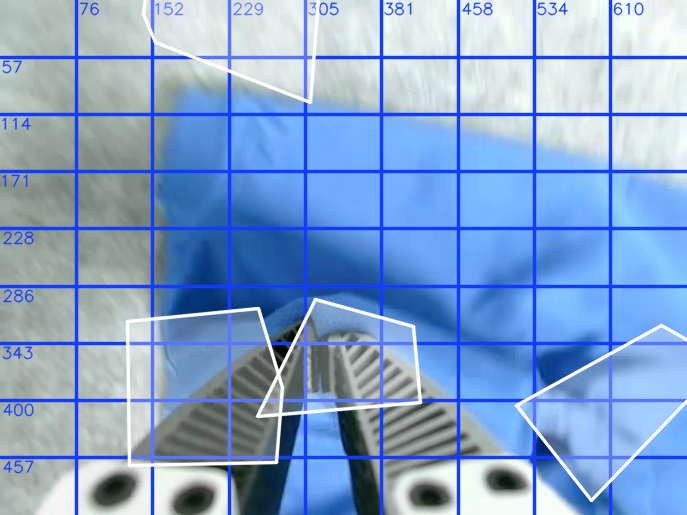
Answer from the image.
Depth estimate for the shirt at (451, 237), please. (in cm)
20.7
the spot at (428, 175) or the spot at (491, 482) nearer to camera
spot at (491, 482)
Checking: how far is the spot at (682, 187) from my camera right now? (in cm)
21.9
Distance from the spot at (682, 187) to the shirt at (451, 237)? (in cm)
11.0
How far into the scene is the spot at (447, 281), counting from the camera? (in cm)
20.3
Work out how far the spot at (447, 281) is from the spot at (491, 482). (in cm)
13.2
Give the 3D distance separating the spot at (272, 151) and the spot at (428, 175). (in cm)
6.8
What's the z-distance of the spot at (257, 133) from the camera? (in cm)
20.5
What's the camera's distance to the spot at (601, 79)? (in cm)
22.8
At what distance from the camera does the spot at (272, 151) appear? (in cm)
20.5
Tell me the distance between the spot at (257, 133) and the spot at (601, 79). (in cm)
16.2
